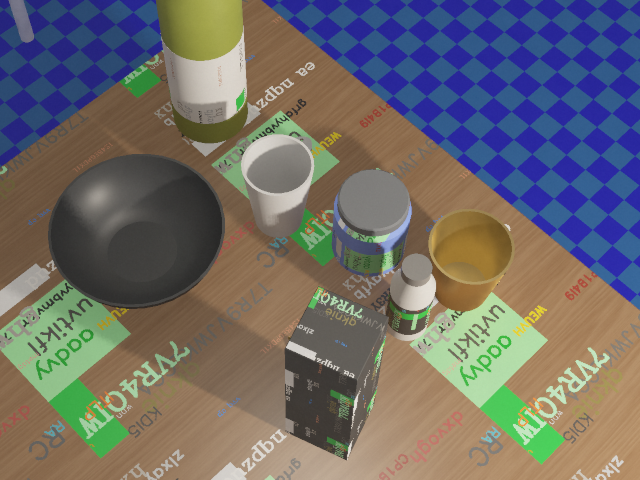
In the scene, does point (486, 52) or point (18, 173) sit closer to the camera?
point (18, 173)

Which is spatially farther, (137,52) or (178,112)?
(137,52)

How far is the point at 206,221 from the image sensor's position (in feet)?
4.197

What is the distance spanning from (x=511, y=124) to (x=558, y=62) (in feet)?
0.634

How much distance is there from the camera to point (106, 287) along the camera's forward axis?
1.254 meters

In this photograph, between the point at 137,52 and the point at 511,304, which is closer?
the point at 511,304

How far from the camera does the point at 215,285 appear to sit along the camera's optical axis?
1271 mm

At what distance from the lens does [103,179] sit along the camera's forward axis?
1.288m

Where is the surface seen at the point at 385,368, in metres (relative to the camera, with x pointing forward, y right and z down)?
(1.228, 0.069, 0.135)

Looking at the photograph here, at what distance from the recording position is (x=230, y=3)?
1171 millimetres

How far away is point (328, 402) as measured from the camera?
1066 millimetres

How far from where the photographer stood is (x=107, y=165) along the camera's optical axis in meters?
1.281

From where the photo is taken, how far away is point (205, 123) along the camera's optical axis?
1.325 metres

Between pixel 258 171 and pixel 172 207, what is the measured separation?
110mm

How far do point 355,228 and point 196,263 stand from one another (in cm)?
18.7

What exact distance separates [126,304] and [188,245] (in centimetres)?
10.5

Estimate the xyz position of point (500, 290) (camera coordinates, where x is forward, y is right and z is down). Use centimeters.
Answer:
(127.5, 19.7, 5.5)
